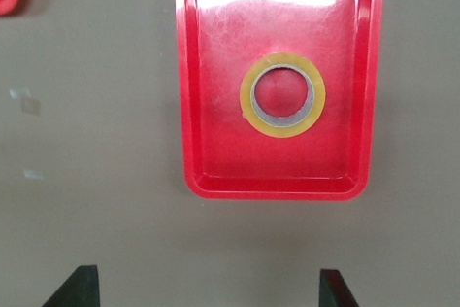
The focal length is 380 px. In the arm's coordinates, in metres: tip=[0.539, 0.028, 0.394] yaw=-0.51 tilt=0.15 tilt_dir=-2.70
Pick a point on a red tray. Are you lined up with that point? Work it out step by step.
Red tray: pixel (255, 12)
Spot straight below the gripper: (250, 119)
Error right in the picture ~ 0.009 m
Error up in the picture ~ 0.146 m
Picture right, in the arm's axes = (cos(yaw), sin(yaw)) = (cos(-0.51), sin(-0.51)) = (0.873, -0.488)
Picture up, in the arm's axes = (-sin(yaw), cos(yaw)) = (0.488, 0.873)
Move = error right * picture right + error up * picture up = 0.009 * (0.873, -0.488) + 0.146 * (0.488, 0.873) = (0.079, 0.123) m
Goal = tip + move = (0.539, 0.028) + (0.079, 0.123) = (0.618, 0.151) m
Distance to move = sqrt(0.079**2 + 0.123**2) = 0.146 m
Lined up (within 0.02 m)? 0.146 >= 0.02, so no
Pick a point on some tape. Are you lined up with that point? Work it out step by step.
Tape: pixel (277, 126)
Spot straight below the gripper: (250, 119)
Error right in the picture ~ 0.038 m
Error up in the picture ~ -0.010 m
Picture right, in the arm's axes = (cos(yaw), sin(yaw)) = (cos(-0.51), sin(-0.51)) = (0.873, -0.488)
Picture up, in the arm's axes = (-sin(yaw), cos(yaw)) = (0.488, 0.873)
Move = error right * picture right + error up * picture up = 0.038 * (0.873, -0.488) + (-0.010) * (0.488, 0.873) = (0.028, -0.027) m
Goal = tip + move = (0.539, 0.028) + (0.028, -0.027) = (0.567, 0.001) m
Distance to move = sqrt(0.028**2 + (-0.027)**2) = 0.039 m
Lined up (within 0.02 m)? 0.039 >= 0.02, so no
